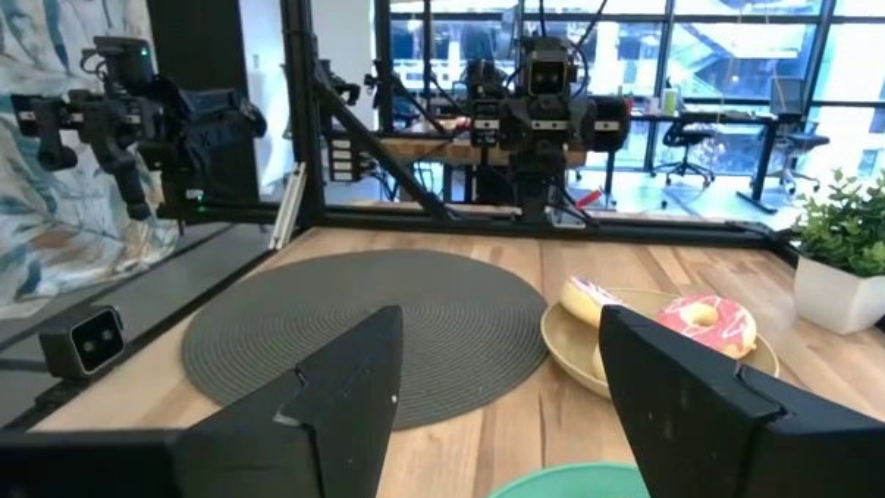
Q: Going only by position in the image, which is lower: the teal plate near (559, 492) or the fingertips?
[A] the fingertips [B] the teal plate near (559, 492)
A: [B] the teal plate near (559, 492)
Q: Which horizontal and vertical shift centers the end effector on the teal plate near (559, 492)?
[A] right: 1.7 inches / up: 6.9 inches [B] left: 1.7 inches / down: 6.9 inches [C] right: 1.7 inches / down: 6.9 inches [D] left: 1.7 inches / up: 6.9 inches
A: [C] right: 1.7 inches / down: 6.9 inches
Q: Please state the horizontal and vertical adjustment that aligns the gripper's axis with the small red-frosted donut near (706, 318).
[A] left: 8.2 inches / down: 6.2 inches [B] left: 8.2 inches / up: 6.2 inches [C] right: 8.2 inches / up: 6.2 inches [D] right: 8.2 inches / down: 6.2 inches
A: [D] right: 8.2 inches / down: 6.2 inches
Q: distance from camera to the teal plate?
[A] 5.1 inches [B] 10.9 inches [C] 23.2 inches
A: [B] 10.9 inches
